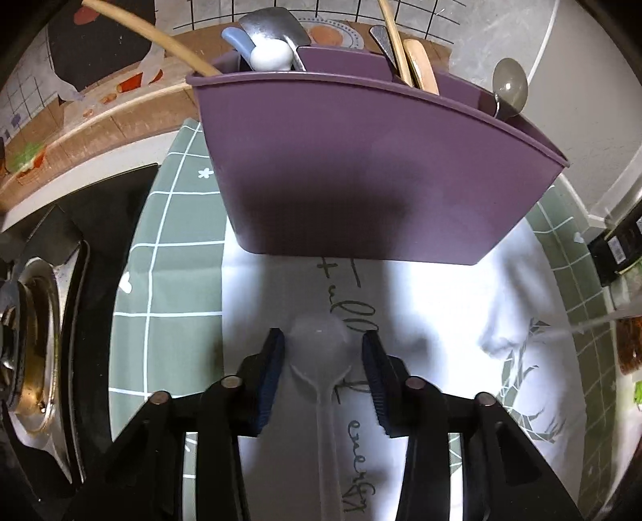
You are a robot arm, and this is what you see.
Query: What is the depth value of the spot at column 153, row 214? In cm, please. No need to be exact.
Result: 15
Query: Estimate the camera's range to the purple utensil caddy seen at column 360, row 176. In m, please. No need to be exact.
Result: 0.10
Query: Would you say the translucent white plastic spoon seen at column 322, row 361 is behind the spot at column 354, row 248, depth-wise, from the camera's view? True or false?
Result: False
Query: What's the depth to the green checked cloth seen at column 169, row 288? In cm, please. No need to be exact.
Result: 13
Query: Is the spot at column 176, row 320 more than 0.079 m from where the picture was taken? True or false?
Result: True
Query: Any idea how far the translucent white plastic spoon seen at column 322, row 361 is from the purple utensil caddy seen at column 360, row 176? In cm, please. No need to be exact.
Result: 9
